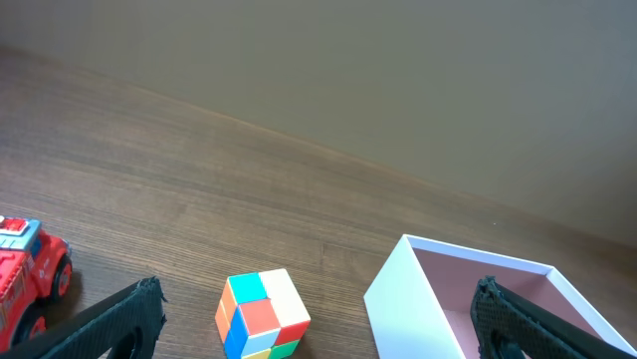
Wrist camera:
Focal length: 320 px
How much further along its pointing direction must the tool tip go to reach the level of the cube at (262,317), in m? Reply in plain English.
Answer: The remaining forward travel before the fingers are even with the cube at (262,317) is 0.083 m.
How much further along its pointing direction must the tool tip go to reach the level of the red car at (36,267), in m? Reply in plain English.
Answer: The remaining forward travel before the fingers are even with the red car at (36,267) is 0.077 m.
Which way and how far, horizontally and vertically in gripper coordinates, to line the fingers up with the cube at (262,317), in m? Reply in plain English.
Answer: To line the gripper up with the cube at (262,317) in its own frame, it should move 0.038 m to the left and 0.105 m down.
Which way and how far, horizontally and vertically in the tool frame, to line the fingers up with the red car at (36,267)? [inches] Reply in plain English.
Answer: To center the red car at (36,267) on the tool axis, the gripper moves 6.6 in to the left and 2.3 in down.
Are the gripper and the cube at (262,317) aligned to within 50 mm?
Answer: no
